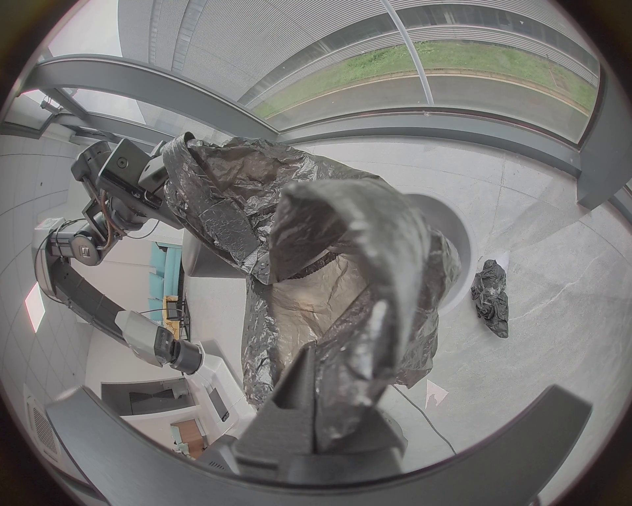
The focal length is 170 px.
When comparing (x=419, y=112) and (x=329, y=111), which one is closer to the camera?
(x=419, y=112)

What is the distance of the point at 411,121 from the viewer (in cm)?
42.9

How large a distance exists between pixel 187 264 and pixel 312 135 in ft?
2.554

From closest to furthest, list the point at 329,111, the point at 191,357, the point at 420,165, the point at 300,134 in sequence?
the point at 191,357, the point at 420,165, the point at 329,111, the point at 300,134

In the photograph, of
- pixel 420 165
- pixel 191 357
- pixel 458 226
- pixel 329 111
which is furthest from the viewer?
pixel 329 111

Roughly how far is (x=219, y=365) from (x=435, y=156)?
0.882 metres

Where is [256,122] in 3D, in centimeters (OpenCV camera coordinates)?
(-34.3, -76.6, 80.6)

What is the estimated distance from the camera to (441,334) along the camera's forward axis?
38.3 cm

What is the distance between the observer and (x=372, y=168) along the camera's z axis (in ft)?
1.877

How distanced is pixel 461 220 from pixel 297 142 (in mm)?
941

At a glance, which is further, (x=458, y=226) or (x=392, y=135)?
(x=392, y=135)

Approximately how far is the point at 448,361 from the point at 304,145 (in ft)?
3.616

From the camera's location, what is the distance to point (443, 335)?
1.245 ft

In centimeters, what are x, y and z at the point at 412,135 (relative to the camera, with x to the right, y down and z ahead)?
(33.3, -40.9, 46.4)

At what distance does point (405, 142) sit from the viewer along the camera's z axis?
48.7 cm

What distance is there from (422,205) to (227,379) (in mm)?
592

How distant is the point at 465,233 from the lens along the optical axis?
0.674 feet

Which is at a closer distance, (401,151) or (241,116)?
(401,151)

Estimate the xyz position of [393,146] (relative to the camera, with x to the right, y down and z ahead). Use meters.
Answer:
(0.279, -0.389, 0.516)

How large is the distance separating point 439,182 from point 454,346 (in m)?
0.469

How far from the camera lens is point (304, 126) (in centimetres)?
78.9

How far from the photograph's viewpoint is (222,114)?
0.668 m

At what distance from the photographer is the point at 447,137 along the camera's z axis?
385 mm
